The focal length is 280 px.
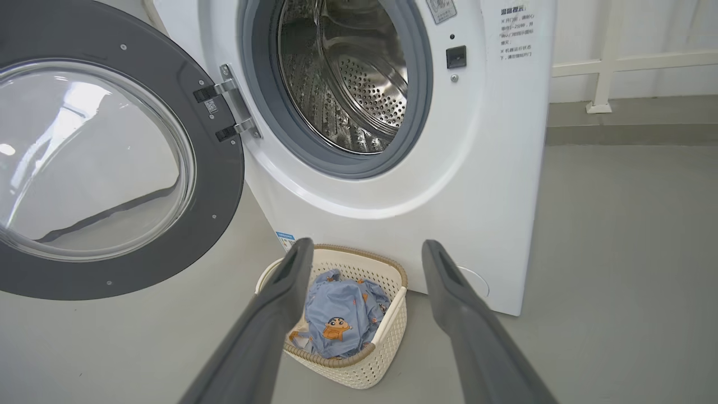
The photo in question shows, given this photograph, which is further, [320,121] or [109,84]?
[320,121]

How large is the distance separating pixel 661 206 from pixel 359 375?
77.3 centimetres

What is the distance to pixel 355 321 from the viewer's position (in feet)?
1.620

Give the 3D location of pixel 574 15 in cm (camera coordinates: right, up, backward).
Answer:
(67.3, 57.2, -81.3)

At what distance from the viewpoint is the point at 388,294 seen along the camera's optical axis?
1.861 ft

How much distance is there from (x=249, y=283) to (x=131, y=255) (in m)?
0.351

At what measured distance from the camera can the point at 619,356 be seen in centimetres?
40.4

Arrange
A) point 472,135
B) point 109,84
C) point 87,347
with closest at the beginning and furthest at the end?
point 472,135 < point 109,84 < point 87,347

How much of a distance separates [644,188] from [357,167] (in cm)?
75.1

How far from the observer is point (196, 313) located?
734 millimetres

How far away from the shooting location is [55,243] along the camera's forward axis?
414 mm

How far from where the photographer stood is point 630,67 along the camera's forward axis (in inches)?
31.40

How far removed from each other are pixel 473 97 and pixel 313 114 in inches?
12.91

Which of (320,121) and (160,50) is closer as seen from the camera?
(160,50)

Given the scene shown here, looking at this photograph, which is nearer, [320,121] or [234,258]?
[320,121]

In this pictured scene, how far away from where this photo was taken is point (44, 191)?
15.57 inches

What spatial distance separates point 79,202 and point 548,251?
0.881 m

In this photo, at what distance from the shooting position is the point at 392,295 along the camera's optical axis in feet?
1.835

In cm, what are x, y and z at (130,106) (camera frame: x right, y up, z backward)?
(-34.5, 14.5, -41.4)

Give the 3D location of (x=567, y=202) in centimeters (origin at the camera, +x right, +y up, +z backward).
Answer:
(54.5, -0.4, -69.9)

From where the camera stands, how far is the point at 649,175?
69.8 cm

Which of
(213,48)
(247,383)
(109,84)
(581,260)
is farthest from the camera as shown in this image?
(581,260)

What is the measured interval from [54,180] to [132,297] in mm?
616
